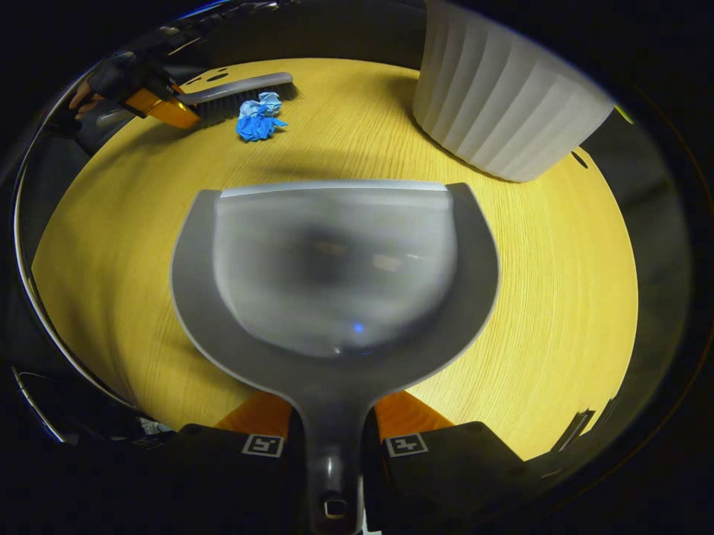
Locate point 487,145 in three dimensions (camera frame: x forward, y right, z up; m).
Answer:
(0.159, 0.119, 0.121)

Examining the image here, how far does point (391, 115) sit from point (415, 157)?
8.3 centimetres

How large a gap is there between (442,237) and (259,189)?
0.451 feet

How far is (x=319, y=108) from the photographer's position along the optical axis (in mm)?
210

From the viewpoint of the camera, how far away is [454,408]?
5.21 inches

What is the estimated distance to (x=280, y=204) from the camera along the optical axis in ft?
0.522

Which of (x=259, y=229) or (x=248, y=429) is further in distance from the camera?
(x=259, y=229)

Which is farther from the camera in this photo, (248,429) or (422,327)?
(422,327)

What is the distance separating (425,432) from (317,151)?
0.758 ft

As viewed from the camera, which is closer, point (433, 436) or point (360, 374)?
point (433, 436)

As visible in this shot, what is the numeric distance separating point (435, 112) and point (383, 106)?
0.277ft

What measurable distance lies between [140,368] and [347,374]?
0.557 feet

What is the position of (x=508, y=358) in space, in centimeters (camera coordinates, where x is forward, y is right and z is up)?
(14.6, 12.2, -7.8)

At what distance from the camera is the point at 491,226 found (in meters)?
0.180

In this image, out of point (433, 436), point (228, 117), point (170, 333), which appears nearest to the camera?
point (433, 436)

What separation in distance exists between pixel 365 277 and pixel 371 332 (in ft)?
0.132

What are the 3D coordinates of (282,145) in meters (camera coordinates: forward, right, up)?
(0.186, -0.065, 0.130)

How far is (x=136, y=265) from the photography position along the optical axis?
0.451ft

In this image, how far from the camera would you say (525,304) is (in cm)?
16.1

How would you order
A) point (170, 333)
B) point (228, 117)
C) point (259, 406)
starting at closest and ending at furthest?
point (259, 406) → point (170, 333) → point (228, 117)

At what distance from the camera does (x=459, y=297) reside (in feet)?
0.452

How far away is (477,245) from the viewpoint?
13.6cm

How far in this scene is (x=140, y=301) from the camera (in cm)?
13.0
